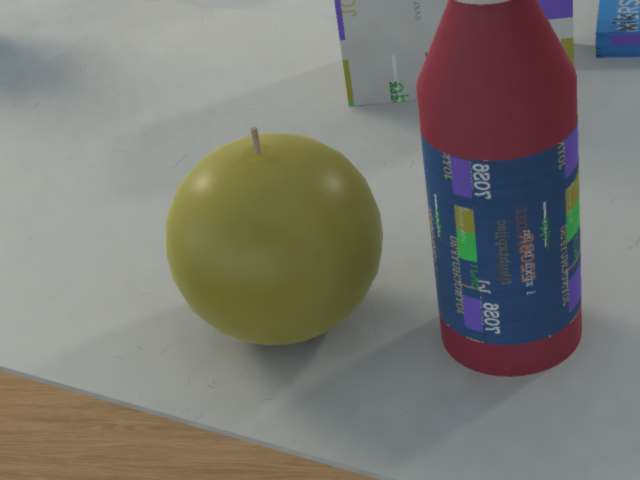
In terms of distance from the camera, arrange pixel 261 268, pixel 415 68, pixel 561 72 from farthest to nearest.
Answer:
pixel 415 68, pixel 261 268, pixel 561 72

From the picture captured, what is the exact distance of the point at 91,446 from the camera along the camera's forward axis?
5.685ft

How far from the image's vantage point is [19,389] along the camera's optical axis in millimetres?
1858

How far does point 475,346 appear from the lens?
0.451m

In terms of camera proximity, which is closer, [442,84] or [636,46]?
[442,84]

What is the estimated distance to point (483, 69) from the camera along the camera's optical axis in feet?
1.283

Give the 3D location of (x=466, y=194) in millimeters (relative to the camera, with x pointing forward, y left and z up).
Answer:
(413, -49, 15)

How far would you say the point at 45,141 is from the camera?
0.654m

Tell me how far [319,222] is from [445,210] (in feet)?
0.153

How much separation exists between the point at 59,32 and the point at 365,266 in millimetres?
391

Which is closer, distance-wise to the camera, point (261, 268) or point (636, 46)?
point (261, 268)

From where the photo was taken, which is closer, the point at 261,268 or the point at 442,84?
the point at 442,84

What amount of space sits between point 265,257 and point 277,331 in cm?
3.2

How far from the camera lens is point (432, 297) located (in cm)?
49.9

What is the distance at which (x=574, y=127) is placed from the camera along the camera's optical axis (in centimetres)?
41.2

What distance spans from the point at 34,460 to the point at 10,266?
122.9cm

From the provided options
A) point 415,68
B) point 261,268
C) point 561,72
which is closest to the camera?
point 561,72

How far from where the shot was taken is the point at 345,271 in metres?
0.450

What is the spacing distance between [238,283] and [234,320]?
1.8 cm

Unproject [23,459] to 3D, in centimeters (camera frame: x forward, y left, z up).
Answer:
(173.0, 41.2, -30.5)

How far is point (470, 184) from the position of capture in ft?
1.346

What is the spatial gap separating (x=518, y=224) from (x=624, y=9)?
0.286 metres

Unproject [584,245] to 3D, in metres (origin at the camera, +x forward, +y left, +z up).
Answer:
(0.514, -0.109, -0.002)
